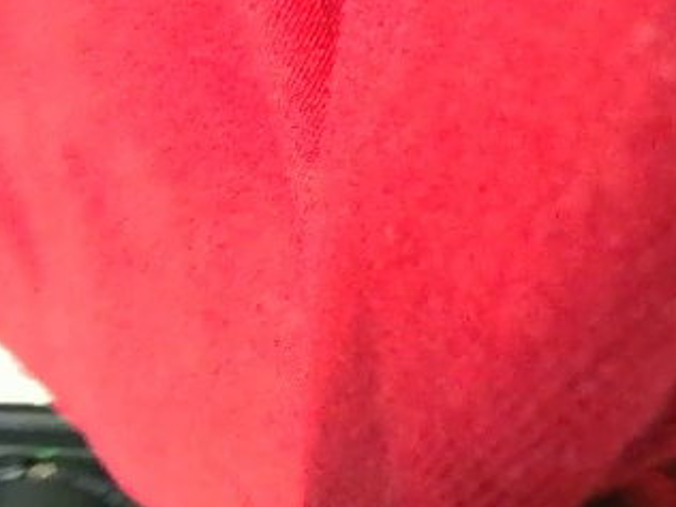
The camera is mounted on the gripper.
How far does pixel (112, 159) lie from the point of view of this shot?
6.7 inches
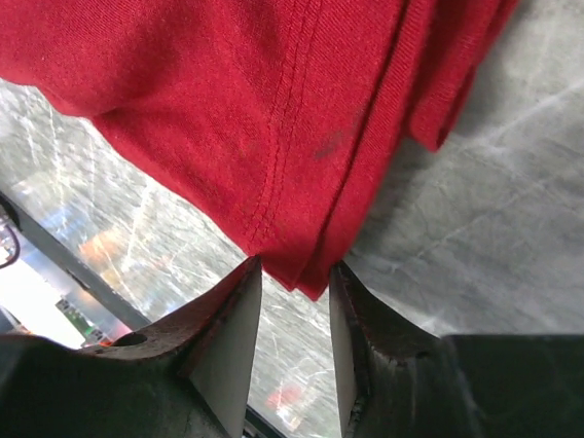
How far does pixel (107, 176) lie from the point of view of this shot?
9.7 inches
